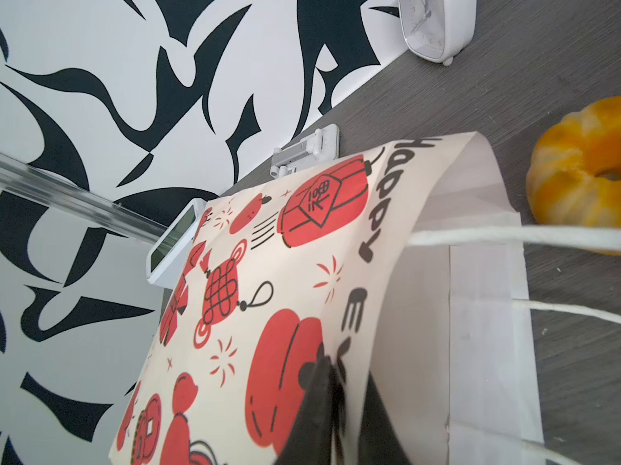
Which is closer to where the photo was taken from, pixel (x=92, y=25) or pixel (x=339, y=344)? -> pixel (x=339, y=344)
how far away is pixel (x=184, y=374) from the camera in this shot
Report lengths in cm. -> 18.9 cm
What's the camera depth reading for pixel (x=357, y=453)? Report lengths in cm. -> 6.7 cm
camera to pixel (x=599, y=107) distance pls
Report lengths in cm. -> 14.9 cm
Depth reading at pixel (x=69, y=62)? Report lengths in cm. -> 37.4 cm
